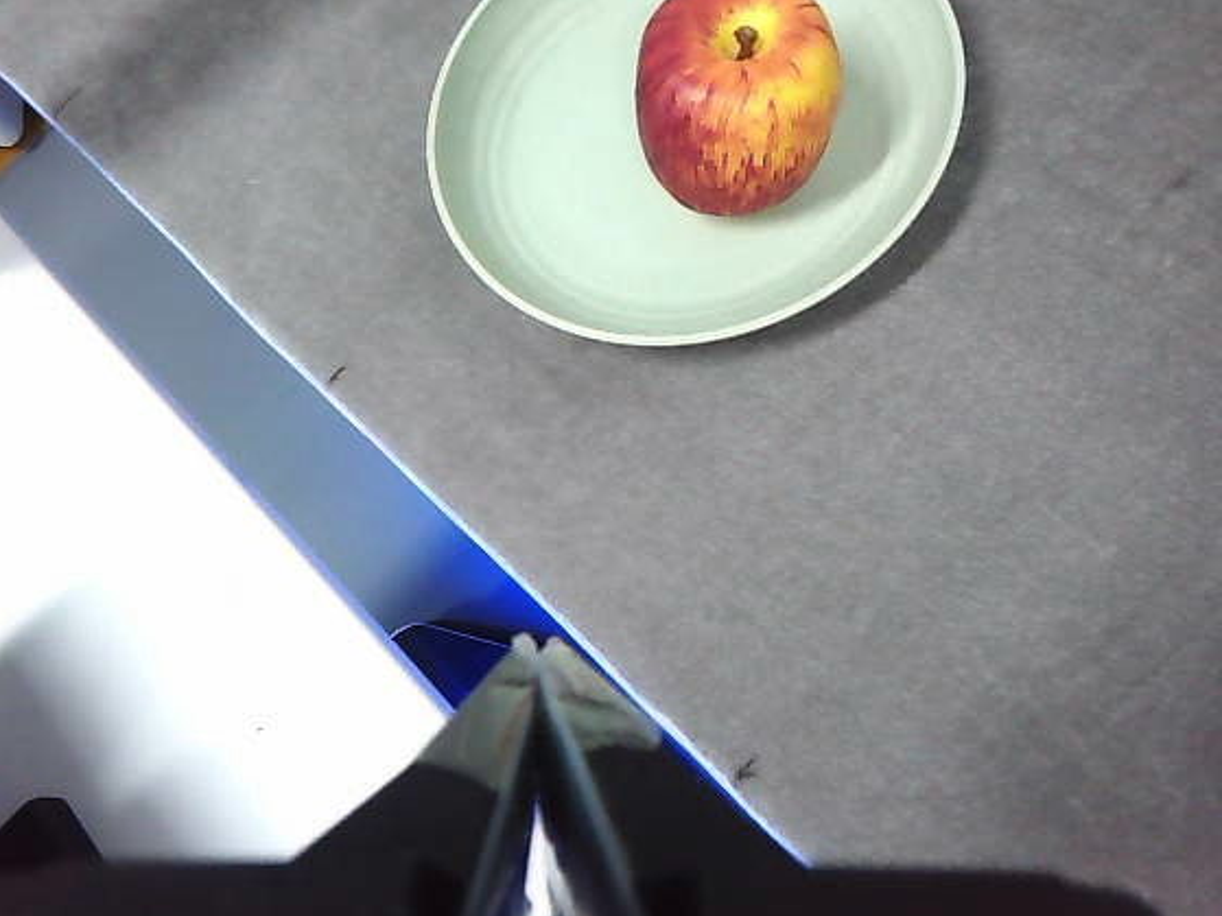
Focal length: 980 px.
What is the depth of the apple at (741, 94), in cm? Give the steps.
Real size ~ 6.7 cm
Opposite edges: (637, 94), (840, 94)
Size in the image = 840 - 637 = 203 px
Distance = focal length * real size / size in the image = 980 * 6.7 / 203 = 32.3 cm
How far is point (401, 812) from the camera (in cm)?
8.7
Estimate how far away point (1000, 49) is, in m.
0.373
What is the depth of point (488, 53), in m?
0.417
